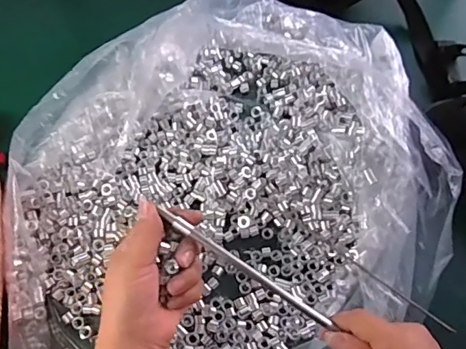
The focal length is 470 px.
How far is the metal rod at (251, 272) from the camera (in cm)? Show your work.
Edge pixels: (158, 209), (335, 331)
Physical span ≈ 18.6 cm
Span in the image = √((335 - 158)² + (331 - 209)²) = 215 px
Depth = focal length · physical span / span in the image = 470 · 18.6 / 215 = 40.7 cm
